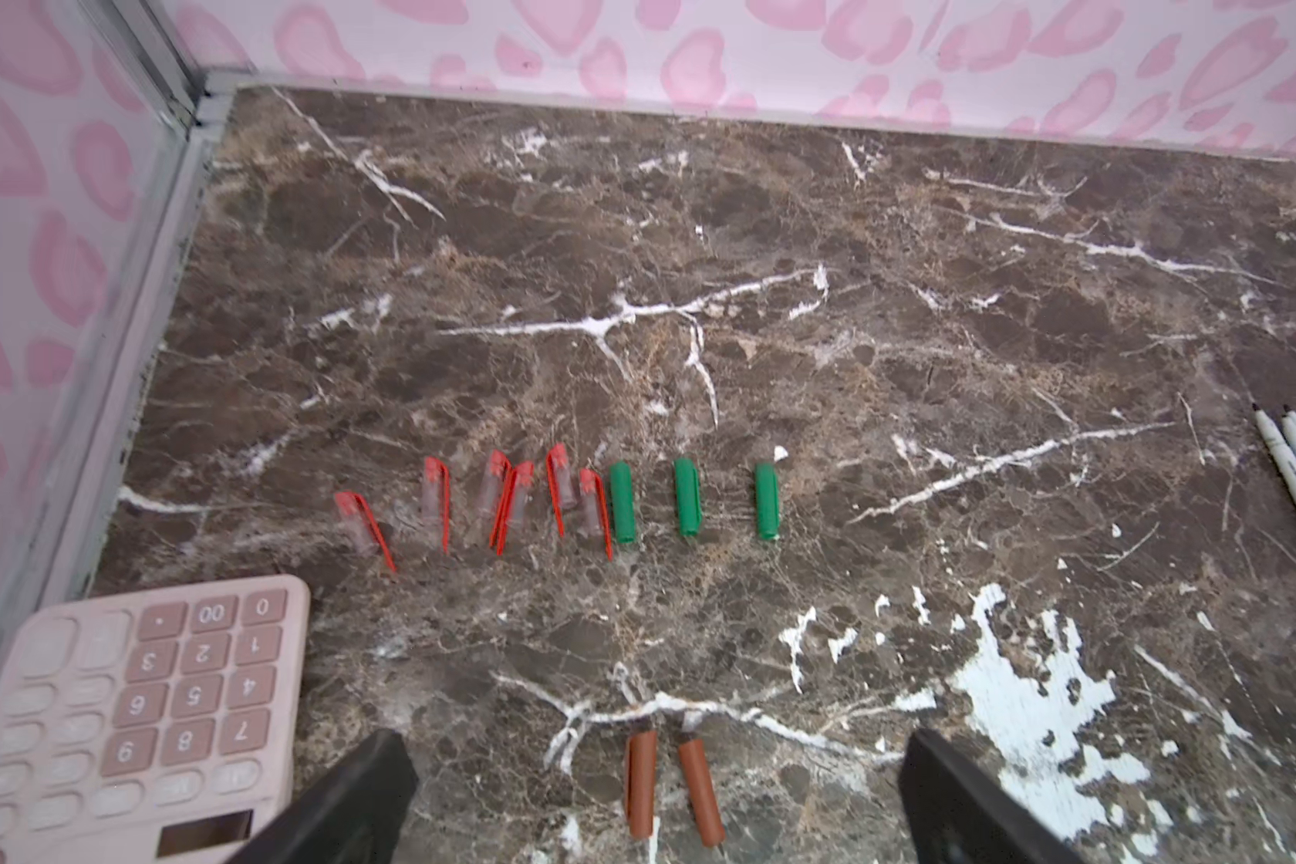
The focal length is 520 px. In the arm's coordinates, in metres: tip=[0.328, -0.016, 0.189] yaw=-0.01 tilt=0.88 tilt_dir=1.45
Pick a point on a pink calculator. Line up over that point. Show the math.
Pink calculator: at (120, 722)
Where the gripper would land: (595, 723)
Error right in the picture ~ -0.201 m
Error up in the picture ~ 0.004 m
Picture right, in the arm's axes = (cos(yaw), sin(yaw)) = (cos(-0.01), sin(-0.01)) = (1.000, -0.010)
Picture up, in the arm's axes = (-sin(yaw), cos(yaw)) = (0.010, 1.000)
Move = error right * picture right + error up * picture up = -0.201 * (1.000, -0.010) + 0.004 * (0.010, 1.000) = (-0.201, 0.006) m
Target = tip + move = (0.328, -0.016) + (-0.201, 0.006) = (0.127, -0.010) m
Length of the move = sqrt((-0.201)**2 + 0.006**2) = 0.201 m
Lined up already (within 0.02 m)? 0.201 >= 0.02, so no
